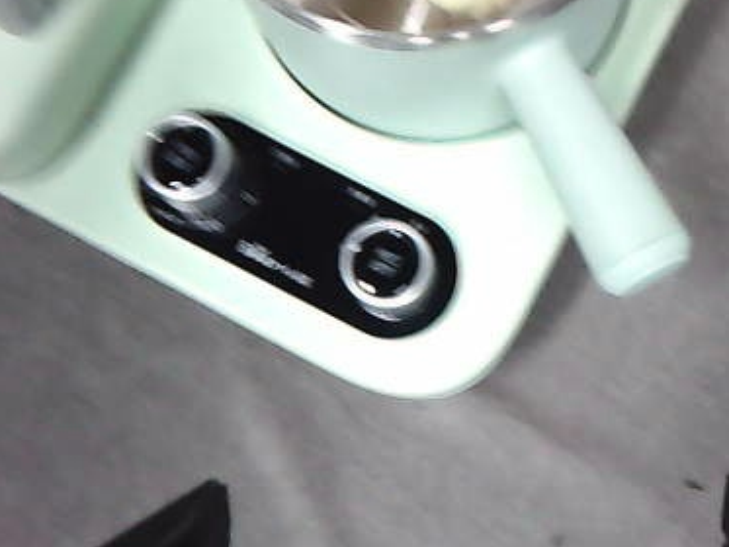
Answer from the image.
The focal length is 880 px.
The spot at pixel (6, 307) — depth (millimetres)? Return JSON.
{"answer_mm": 415}
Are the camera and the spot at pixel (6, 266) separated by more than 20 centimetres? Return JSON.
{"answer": true}
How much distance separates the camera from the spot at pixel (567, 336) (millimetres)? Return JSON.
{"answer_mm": 375}
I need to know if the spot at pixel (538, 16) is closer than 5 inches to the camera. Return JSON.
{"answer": false}
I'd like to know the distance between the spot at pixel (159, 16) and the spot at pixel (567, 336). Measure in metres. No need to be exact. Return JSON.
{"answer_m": 0.21}
